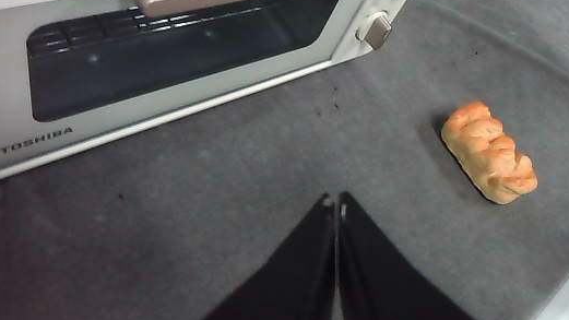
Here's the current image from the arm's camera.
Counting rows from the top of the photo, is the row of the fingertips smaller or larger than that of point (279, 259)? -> Smaller.
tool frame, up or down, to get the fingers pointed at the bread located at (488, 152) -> Down.
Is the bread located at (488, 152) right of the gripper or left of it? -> right
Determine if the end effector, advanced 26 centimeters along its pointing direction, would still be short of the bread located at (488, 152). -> Yep.
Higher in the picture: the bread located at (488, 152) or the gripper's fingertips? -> The bread located at (488, 152).
